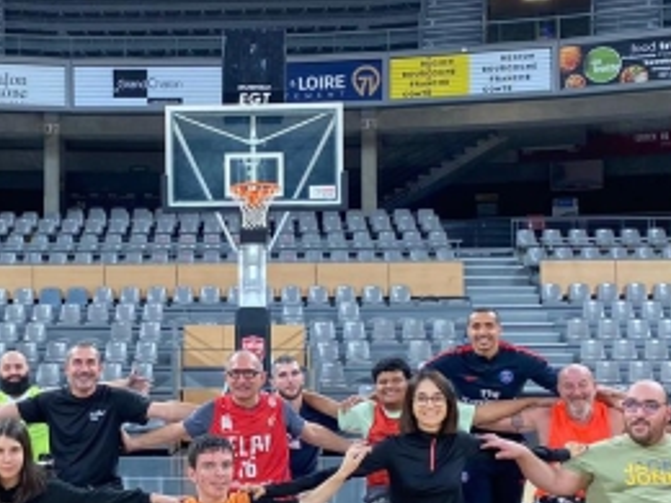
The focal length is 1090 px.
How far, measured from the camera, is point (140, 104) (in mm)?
19415

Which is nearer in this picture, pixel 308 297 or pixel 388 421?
pixel 388 421

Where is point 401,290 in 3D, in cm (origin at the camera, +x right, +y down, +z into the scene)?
(94, 57, 1613)

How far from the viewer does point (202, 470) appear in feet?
12.8

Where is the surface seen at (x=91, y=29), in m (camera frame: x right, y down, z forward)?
(-4.87, -4.43, 21.74)

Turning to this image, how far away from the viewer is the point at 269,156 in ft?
43.1

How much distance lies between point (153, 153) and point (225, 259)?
7.09 metres

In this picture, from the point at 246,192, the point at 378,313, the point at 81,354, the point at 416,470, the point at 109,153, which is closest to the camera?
the point at 416,470

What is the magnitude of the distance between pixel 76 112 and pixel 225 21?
4254mm

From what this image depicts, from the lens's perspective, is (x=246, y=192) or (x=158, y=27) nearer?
(x=246, y=192)

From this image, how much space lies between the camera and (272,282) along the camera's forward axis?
53.2 ft

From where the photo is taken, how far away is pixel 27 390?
5767mm

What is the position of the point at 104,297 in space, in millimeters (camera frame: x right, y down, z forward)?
(-3275, 653, 15276)

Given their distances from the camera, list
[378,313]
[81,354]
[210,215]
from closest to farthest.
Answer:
1. [81,354]
2. [378,313]
3. [210,215]

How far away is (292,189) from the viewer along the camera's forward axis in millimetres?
13155

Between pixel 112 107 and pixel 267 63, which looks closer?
pixel 267 63

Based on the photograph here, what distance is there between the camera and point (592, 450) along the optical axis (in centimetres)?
452

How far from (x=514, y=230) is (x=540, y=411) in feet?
48.4

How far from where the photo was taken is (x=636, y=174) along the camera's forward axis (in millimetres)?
23148

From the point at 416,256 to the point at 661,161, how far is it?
820 cm

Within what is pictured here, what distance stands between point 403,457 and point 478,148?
59.8 ft

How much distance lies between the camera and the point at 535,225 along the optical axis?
2170 centimetres

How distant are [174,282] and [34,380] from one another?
367 centimetres
